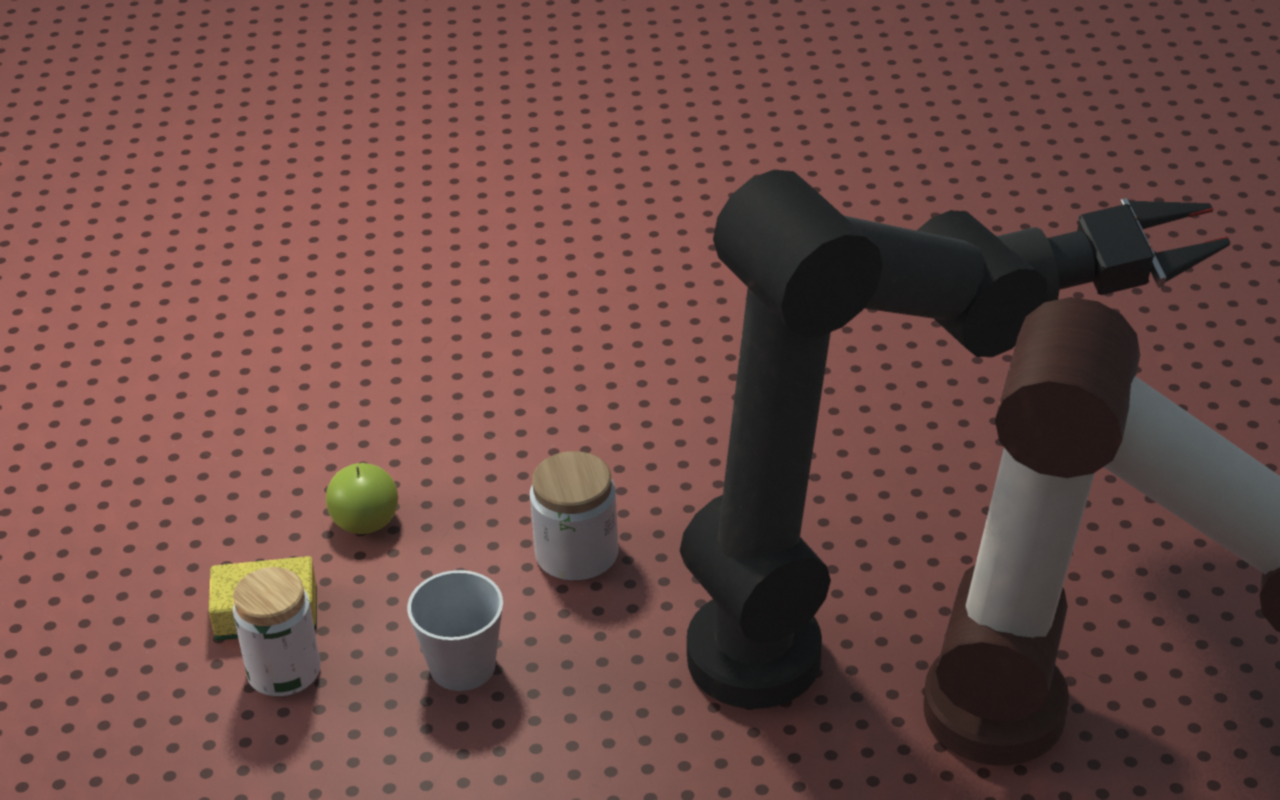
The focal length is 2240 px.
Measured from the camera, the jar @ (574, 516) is 6.9 ft away.
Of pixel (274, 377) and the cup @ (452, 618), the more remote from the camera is pixel (274, 377).
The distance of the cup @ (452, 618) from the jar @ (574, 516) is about 0.5 ft.
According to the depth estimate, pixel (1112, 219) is 6.7 ft from the camera.
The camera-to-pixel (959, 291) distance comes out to 6.4 ft.
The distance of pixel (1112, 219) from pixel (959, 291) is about 0.6 ft.
